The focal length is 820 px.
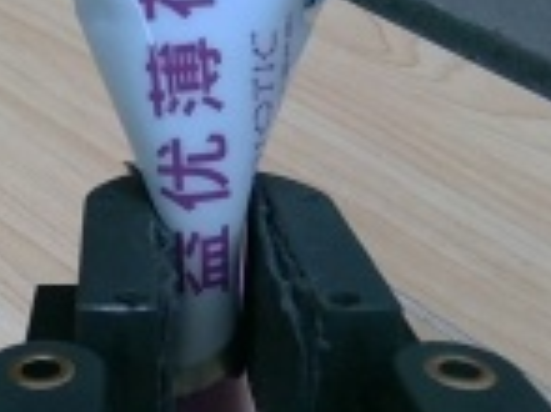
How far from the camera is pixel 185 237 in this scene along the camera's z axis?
9.0cm

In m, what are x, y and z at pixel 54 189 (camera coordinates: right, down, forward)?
(-0.075, -0.006, 0.270)

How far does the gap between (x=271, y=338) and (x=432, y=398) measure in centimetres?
2.2

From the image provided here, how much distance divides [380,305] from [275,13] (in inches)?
1.23

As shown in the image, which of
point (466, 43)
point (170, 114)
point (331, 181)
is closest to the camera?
point (170, 114)

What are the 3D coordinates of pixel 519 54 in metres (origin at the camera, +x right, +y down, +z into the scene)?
(0.362, -0.232, 1.320)

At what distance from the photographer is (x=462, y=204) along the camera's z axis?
30.1 centimetres

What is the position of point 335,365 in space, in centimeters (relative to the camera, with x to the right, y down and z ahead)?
(0.5, 1.5, 7.7)

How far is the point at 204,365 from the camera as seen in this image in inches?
3.73

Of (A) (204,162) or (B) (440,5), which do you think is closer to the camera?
(A) (204,162)

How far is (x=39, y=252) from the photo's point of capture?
0.25 m

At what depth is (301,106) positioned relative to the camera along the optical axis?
1.039 ft

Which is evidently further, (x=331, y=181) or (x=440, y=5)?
(x=440, y=5)

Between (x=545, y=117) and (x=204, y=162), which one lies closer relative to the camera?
(x=204, y=162)

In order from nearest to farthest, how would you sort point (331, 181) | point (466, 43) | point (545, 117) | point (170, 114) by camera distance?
point (170, 114) → point (331, 181) → point (545, 117) → point (466, 43)

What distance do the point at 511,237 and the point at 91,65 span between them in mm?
164

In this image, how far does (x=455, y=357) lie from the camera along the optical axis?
7.6cm

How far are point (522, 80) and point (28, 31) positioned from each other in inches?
42.47

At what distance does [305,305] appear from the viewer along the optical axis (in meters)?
0.08

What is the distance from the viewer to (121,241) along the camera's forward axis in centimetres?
8.5

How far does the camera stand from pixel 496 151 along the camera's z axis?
1.050 feet

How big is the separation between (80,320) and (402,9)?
1330 millimetres
